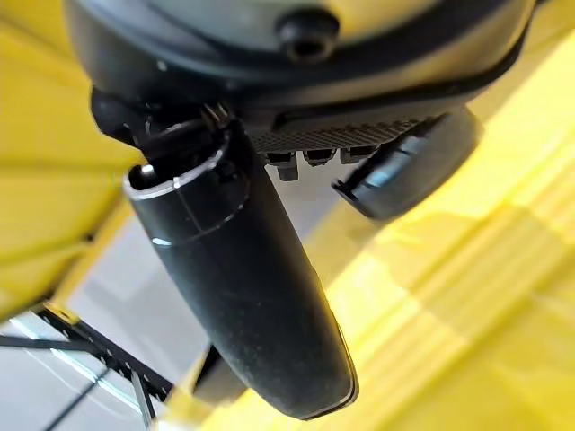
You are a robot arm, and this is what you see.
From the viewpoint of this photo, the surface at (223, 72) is 2 in away.
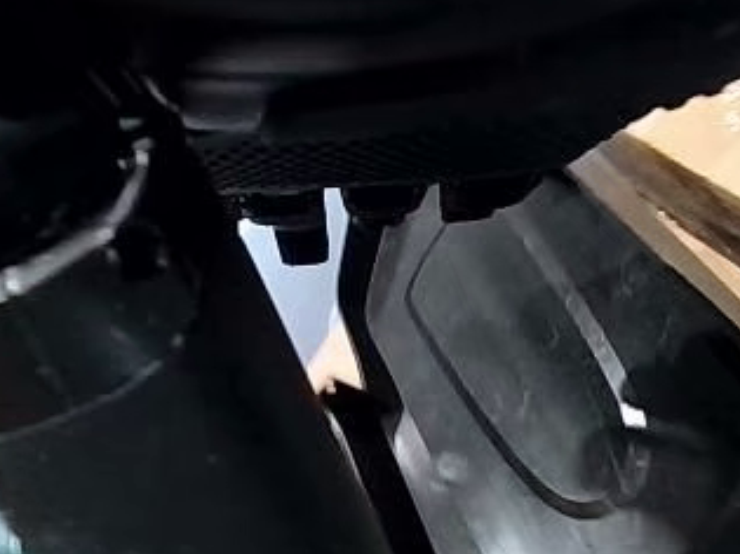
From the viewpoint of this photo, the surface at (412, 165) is 3 in away.
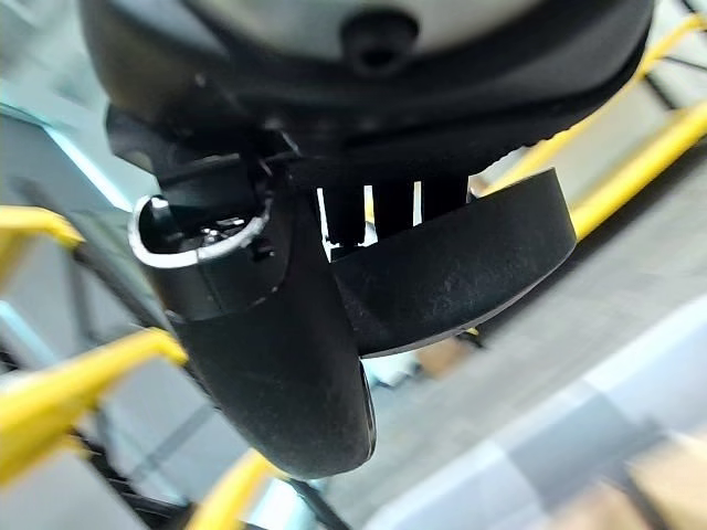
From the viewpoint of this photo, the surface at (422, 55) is 2 in away.
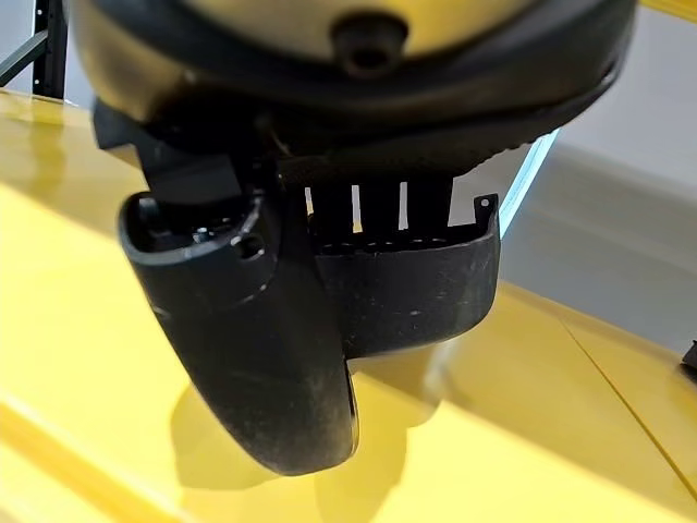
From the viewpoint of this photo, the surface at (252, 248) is 2 in away.
